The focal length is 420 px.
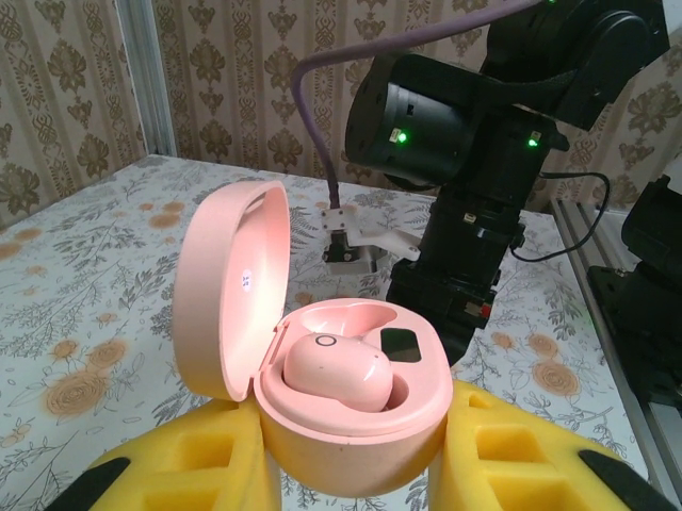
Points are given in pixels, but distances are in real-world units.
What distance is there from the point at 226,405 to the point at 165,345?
1.091ft

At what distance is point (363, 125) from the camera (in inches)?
9.48

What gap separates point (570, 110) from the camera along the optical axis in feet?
0.725

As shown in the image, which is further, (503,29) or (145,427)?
(145,427)

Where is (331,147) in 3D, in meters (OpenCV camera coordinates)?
(-0.023, -0.194, 0.740)

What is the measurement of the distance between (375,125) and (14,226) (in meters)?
0.536

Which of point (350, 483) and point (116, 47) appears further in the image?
point (116, 47)

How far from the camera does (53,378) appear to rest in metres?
0.336

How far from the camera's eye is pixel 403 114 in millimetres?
221

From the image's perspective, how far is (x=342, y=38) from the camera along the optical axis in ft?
2.102

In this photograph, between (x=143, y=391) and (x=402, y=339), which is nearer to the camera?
(x=402, y=339)

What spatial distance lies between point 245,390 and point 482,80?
0.213m

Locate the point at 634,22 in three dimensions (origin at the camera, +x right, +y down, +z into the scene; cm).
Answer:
(14.0, -11.3, 19.9)

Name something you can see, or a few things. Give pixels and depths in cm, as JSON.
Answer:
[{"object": "floral tabletop", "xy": [86, 276], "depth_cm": 45.0}, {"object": "pink charging case", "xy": [353, 427], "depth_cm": 6.7}]

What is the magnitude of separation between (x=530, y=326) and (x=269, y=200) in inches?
15.40

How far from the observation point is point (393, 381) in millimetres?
82

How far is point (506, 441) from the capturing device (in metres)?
0.070

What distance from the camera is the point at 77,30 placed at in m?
0.614
